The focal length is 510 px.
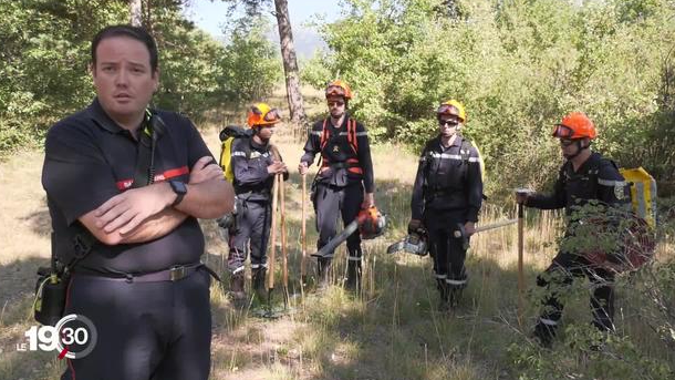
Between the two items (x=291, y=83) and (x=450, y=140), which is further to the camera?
(x=291, y=83)

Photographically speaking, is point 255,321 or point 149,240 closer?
point 149,240

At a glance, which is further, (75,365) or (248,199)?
(248,199)

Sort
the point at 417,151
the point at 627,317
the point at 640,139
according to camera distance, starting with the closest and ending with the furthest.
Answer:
the point at 627,317, the point at 640,139, the point at 417,151

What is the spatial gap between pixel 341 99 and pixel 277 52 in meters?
18.1

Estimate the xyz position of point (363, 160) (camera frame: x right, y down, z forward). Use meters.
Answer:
(0.29, -0.33, 5.60)

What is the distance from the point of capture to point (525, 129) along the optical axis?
358 inches

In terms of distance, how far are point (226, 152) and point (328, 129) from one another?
115cm

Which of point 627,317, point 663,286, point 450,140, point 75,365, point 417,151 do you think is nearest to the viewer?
point 75,365

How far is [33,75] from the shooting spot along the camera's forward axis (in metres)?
12.9

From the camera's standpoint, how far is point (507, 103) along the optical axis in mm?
9697

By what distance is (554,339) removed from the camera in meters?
4.11

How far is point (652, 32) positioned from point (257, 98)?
46.7 feet

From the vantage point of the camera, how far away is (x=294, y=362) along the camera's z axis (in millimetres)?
4182

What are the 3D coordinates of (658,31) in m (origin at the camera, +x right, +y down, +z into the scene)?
(5.64, -2.78, 8.92)

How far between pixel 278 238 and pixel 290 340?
122 inches

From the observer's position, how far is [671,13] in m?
9.40

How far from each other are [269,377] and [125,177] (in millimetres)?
2434

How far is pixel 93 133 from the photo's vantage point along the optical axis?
1.93 meters

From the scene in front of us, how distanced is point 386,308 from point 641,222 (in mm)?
2769

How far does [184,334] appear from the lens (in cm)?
201

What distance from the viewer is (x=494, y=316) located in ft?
16.2

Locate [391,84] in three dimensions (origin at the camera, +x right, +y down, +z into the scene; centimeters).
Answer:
(147, -287, 1394)
